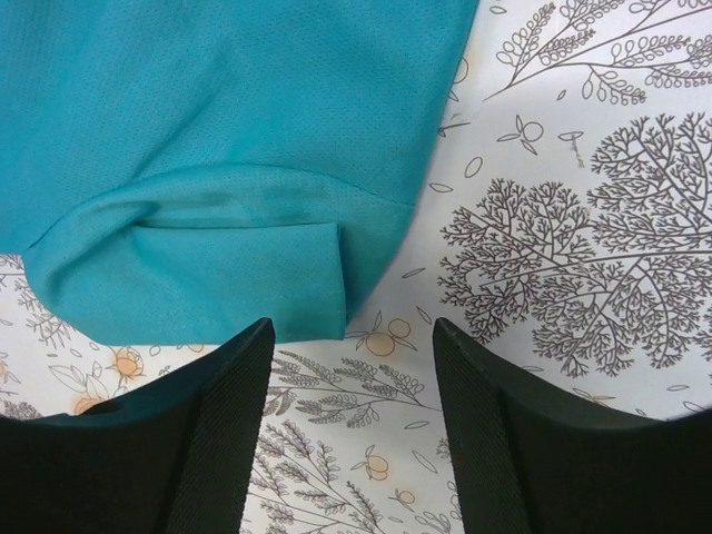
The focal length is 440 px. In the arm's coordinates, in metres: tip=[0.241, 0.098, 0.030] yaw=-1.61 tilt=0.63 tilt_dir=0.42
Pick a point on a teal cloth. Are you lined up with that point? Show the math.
Teal cloth: pixel (214, 160)
Going straight down, the gripper lands at: (369, 306)
Offset right in the image: about -0.057 m
Offset up in the image: about 0.054 m
Image right, in the arm's axes = (cos(yaw), sin(yaw)) = (cos(-1.61), sin(-1.61)) = (-0.039, -0.999)
Image up, in the arm's axes = (-sin(yaw), cos(yaw)) = (0.999, -0.039)
Move = offset right * image right + offset up * image up = -0.057 * (-0.039, -0.999) + 0.054 * (0.999, -0.039) = (0.056, 0.055) m
New position = tip + move = (0.241, 0.098) + (0.056, 0.055) = (0.297, 0.153) m
Length of the move = sqrt(0.056^2 + 0.055^2) = 0.078 m
Lined up (within 0.02 m)? 0.078 >= 0.02, so no
